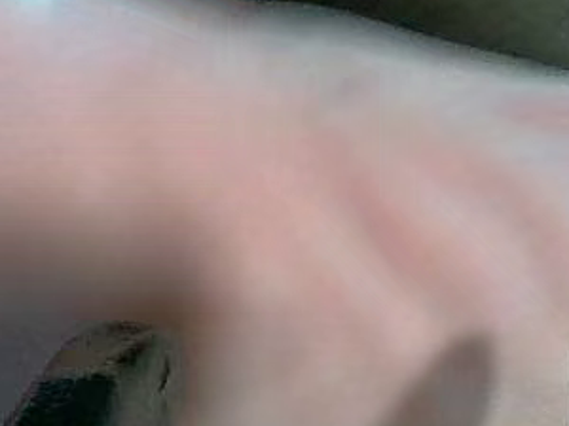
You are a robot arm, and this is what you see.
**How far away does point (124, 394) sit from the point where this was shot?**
Around 78 millimeters.

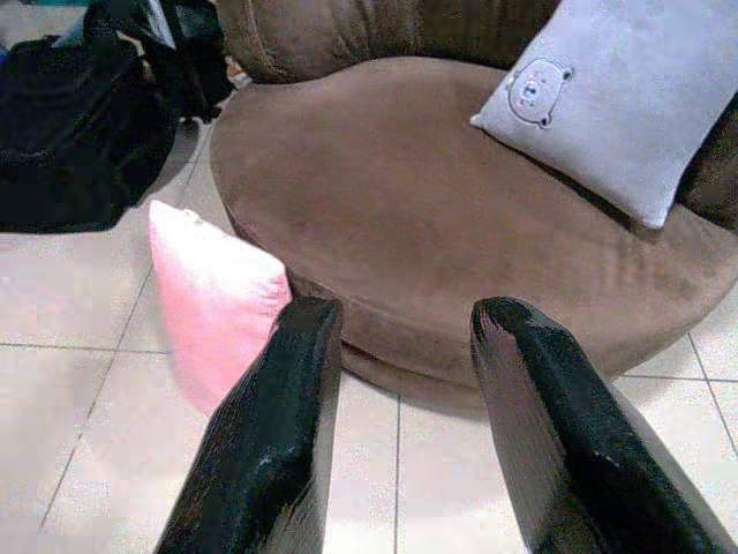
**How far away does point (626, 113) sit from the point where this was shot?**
Around 498 millimeters.

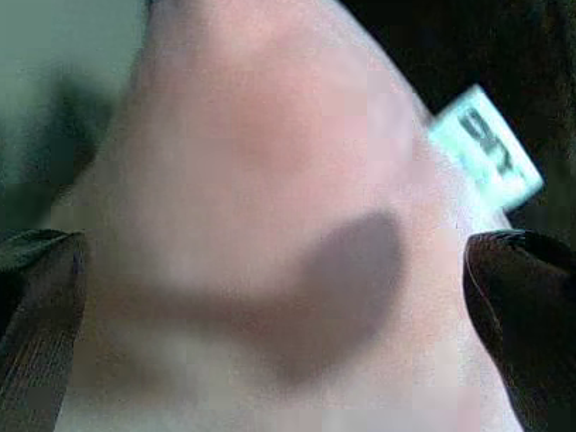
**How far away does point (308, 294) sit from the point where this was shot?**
Around 135 millimeters.

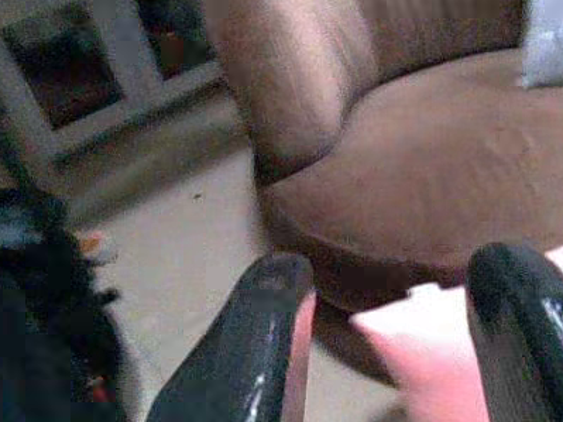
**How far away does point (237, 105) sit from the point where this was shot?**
Around 825 millimeters.

